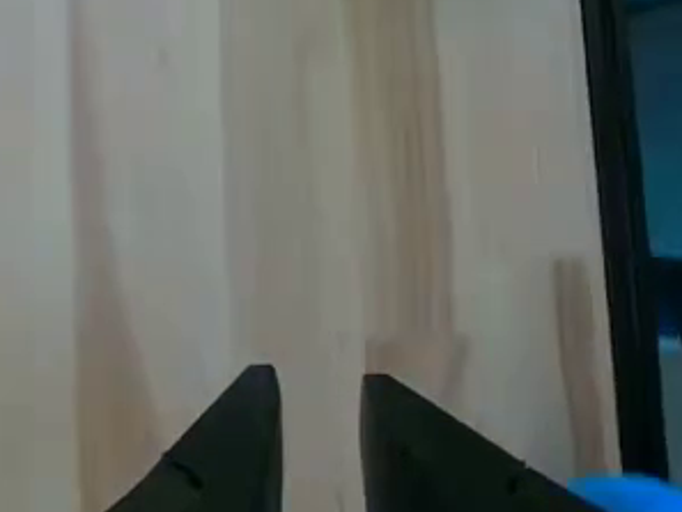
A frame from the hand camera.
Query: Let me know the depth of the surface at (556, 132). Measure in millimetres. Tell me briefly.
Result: The estimated depth of the surface at (556, 132) from the camera is 282 millimetres.
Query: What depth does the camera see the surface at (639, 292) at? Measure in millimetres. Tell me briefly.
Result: From the viewpoint of this photo, the surface at (639, 292) is 287 millimetres away.
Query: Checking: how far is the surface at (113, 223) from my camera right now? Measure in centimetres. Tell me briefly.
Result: From the lens, the surface at (113, 223) is about 21.3 centimetres away.
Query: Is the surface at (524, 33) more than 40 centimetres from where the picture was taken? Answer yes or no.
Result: No.
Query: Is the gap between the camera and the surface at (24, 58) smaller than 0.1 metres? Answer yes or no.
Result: No.
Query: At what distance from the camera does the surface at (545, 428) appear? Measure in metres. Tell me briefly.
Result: Along the camera's viewing axis, the surface at (545, 428) is 0.265 metres out.
